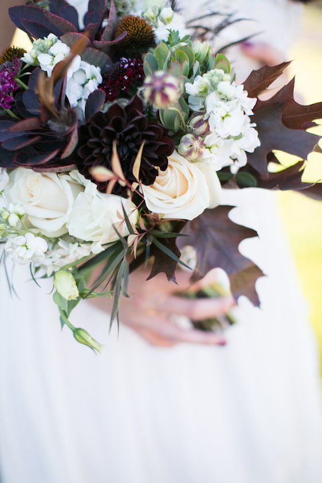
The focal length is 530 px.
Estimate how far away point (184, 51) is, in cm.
51.0
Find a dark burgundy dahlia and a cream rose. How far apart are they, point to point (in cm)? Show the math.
Dark burgundy dahlia: at (126, 142), depth ≈ 47.0 cm
Cream rose: at (183, 189), depth ≈ 50.6 cm
Offset across the image ≈ 6.4 cm
Depth offset = 50.6 - 47.0 = 3.6 cm
Total distance = √(offset across the image² + depth offset²) = √(6.4² + 3.6²) = 7.3 cm
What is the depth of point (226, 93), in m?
0.471
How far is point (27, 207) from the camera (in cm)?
50.4
